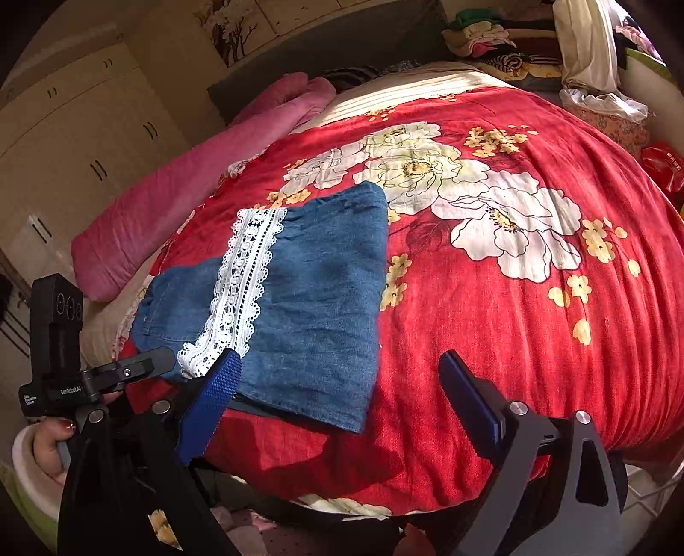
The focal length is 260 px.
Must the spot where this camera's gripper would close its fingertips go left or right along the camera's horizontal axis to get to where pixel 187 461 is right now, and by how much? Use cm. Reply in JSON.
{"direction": "left", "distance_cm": 4.5}

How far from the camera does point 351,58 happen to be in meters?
1.43

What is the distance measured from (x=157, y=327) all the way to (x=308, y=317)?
0.674ft

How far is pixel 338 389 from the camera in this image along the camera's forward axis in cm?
15.0

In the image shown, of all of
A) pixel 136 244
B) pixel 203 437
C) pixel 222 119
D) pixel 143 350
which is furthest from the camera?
pixel 222 119

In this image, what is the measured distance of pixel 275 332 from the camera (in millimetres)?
200

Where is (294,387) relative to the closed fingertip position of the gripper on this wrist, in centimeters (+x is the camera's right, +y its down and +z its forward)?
(-3.2, 3.5, 3.5)

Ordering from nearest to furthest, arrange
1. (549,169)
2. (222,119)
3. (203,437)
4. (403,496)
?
(203,437), (403,496), (549,169), (222,119)

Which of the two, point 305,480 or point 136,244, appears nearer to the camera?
point 305,480

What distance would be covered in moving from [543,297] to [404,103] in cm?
61.7

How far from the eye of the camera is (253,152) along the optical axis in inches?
30.55

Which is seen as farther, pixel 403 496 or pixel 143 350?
pixel 143 350

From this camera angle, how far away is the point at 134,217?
0.59 m

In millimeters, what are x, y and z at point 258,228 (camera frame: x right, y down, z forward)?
(-87, -57, 270)

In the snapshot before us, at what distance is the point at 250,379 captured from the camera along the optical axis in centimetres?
18.6

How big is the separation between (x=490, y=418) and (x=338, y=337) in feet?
0.40

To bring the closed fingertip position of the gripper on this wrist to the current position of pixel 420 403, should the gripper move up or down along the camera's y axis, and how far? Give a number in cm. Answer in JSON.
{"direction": "down", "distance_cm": 3.7}

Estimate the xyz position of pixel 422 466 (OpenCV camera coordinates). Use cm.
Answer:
(5.1, 11.3, 12.6)

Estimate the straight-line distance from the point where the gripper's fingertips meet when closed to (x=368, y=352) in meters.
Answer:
0.04

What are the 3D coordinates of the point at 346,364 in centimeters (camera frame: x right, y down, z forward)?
(0.4, 5.2, 16.0)

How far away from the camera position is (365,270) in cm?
20.2

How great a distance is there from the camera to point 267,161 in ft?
2.03

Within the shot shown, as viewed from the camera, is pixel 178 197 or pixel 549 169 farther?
pixel 178 197

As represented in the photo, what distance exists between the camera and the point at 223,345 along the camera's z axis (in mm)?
210

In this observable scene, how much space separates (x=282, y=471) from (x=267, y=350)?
0.10 m

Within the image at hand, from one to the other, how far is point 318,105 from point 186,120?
2.28 metres

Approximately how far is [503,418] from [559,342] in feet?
0.34
